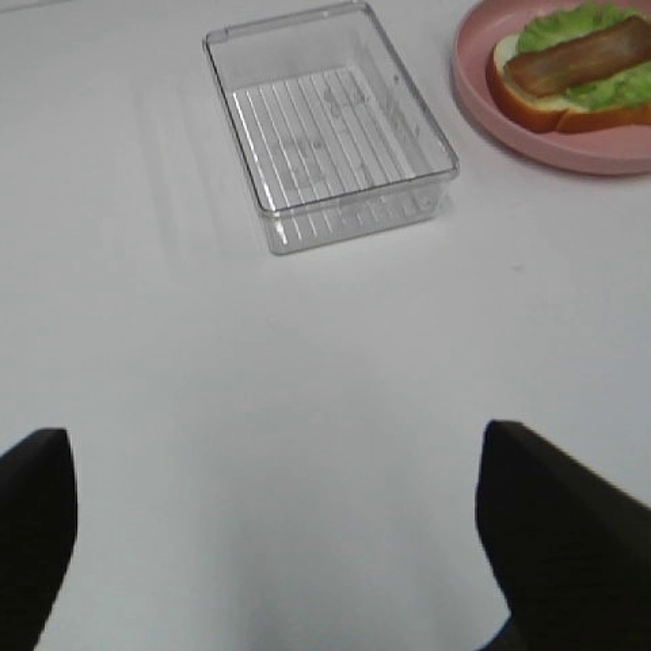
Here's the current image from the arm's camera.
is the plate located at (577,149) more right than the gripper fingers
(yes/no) yes
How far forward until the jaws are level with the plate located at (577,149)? 36.4cm
